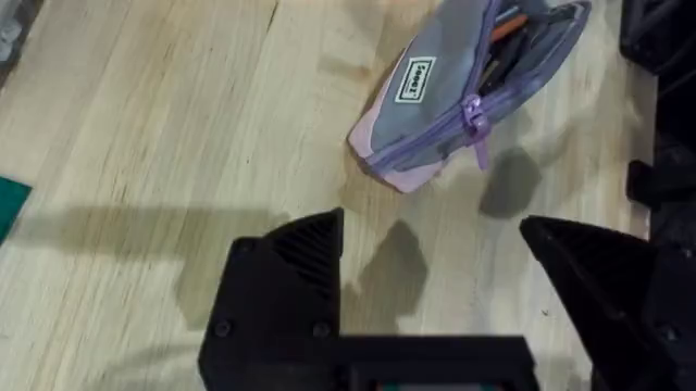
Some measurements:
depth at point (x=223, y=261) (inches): 10.8
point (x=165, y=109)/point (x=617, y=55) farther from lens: point (x=617, y=55)
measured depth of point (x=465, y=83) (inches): 10.3
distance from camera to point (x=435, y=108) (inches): 10.6
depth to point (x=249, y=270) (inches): 5.2
